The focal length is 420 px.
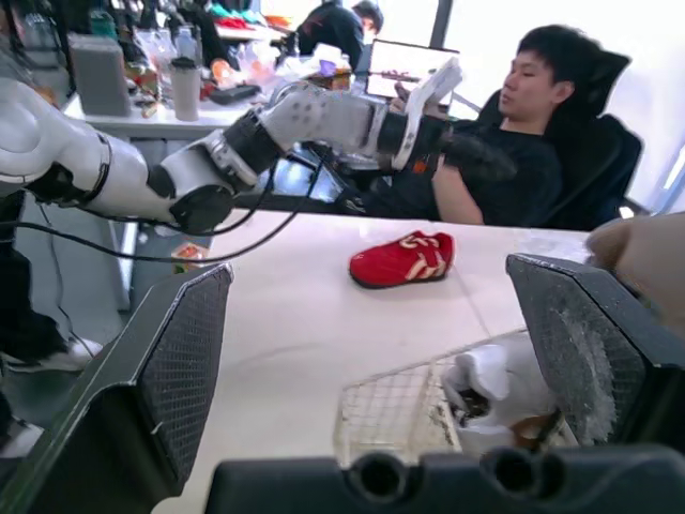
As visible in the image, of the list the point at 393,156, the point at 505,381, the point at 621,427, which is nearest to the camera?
the point at 621,427

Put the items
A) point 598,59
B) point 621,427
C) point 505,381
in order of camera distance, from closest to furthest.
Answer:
1. point 621,427
2. point 505,381
3. point 598,59

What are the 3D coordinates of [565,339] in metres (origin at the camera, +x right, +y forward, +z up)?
(0.042, 0.078, -0.016)

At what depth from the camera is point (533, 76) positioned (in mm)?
968

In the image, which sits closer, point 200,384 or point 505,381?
point 200,384

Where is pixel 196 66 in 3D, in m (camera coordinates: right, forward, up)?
(-0.401, 1.126, 0.512)

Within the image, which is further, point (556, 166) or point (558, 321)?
point (556, 166)

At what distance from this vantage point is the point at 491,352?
257 millimetres

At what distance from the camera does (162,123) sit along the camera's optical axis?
3.757ft

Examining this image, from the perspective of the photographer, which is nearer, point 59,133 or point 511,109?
point 59,133

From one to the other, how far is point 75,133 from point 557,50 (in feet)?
3.273

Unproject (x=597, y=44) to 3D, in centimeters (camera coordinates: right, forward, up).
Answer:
(57.8, 94.2, 48.2)

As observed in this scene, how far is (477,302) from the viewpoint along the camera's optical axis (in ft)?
2.006

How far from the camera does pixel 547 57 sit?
94.8 cm

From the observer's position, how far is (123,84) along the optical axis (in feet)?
3.672

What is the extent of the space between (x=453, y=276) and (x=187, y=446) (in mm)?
618

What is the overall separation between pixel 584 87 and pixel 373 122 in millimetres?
820

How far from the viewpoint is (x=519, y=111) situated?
3.325 feet

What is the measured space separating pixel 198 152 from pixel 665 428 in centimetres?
41.7

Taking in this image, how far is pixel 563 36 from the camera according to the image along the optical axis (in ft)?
3.059

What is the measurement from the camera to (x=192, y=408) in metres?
0.075

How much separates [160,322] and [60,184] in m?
0.333

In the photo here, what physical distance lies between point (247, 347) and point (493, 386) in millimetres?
303
